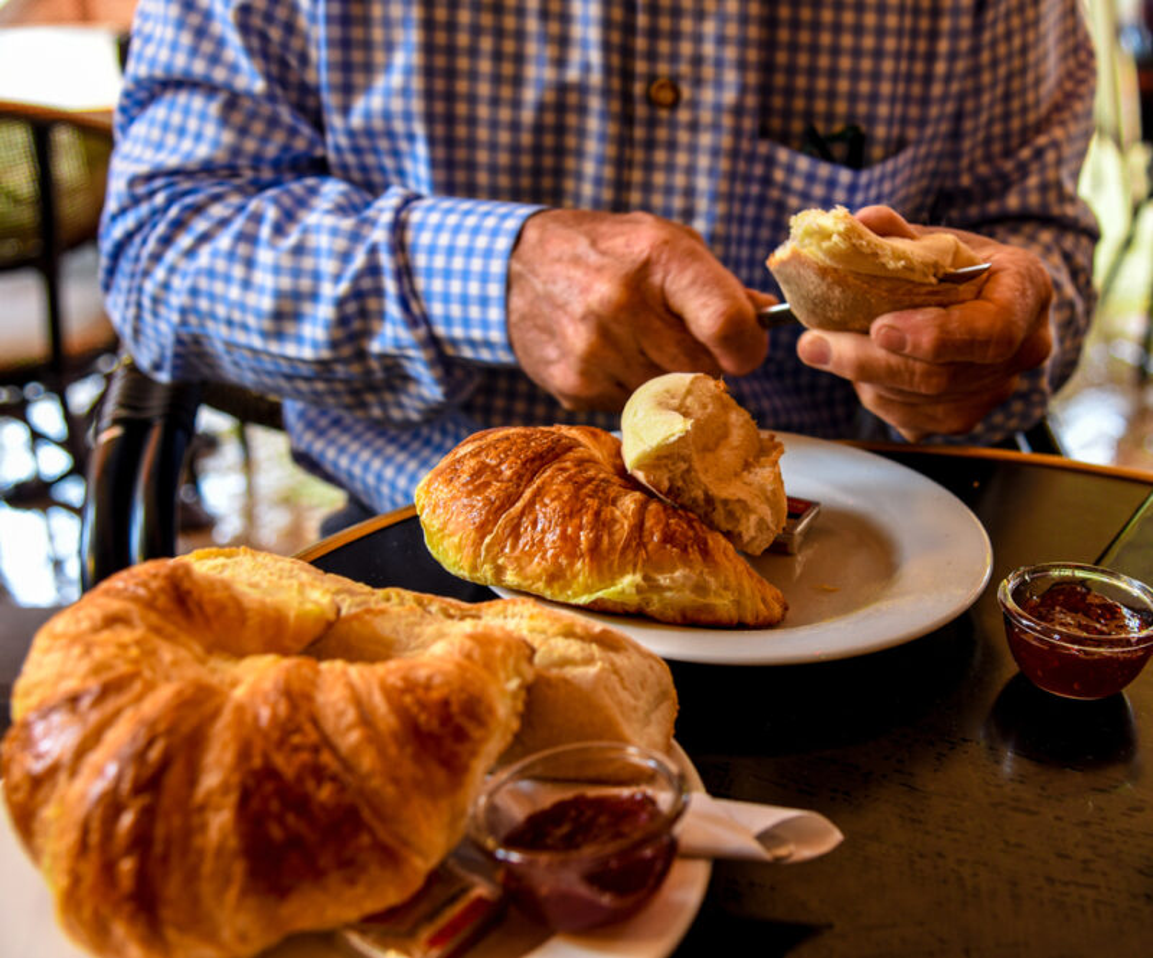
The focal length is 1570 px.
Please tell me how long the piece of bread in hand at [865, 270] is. Approx. 9.5 cm.
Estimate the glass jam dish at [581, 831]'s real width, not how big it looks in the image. Approx. 6.1 cm.
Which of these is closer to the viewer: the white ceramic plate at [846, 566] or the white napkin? The white napkin.
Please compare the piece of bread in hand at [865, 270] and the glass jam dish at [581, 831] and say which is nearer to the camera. The glass jam dish.
